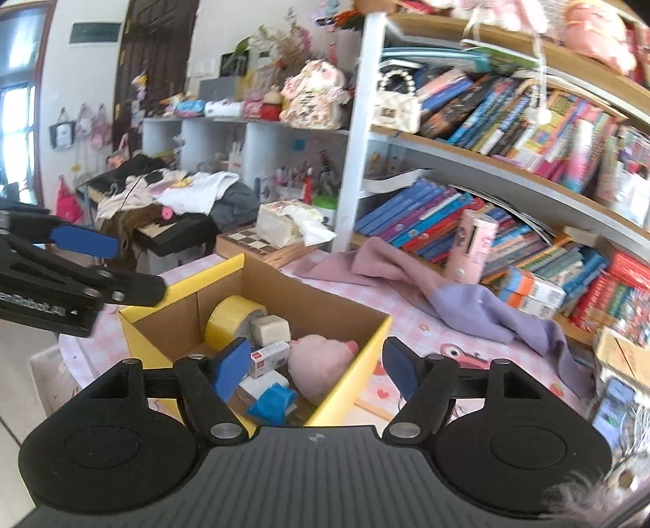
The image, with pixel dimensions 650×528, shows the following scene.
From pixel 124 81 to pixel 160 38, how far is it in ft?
2.018

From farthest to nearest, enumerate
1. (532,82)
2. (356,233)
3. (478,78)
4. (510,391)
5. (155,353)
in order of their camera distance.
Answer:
(356,233) > (478,78) > (532,82) > (155,353) > (510,391)

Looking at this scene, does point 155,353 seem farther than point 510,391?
Yes

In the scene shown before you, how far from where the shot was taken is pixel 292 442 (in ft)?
0.174

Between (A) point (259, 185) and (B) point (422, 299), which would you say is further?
(A) point (259, 185)

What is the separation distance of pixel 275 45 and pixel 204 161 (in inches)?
24.67

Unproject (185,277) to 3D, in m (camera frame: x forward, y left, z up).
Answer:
(0.584, 0.264, -0.012)

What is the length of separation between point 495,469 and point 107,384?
0.096 metres

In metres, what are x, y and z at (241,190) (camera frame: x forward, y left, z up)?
(0.852, 0.215, 0.236)

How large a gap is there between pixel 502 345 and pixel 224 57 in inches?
59.47

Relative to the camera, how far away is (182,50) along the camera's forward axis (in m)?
1.257

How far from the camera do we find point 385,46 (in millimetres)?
553

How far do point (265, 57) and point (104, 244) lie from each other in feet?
3.880

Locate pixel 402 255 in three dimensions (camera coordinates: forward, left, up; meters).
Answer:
(0.619, -0.184, 0.033)

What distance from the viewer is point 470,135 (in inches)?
22.47

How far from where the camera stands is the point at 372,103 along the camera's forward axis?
594 millimetres

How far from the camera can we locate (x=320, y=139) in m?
1.010

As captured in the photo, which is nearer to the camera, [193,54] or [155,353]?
[155,353]

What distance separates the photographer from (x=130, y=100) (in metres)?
1.691

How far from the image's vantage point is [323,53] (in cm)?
80.6

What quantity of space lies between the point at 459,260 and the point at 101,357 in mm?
686

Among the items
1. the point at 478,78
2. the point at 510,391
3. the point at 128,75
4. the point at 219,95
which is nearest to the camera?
the point at 510,391

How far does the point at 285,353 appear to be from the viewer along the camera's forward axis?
1.225 feet
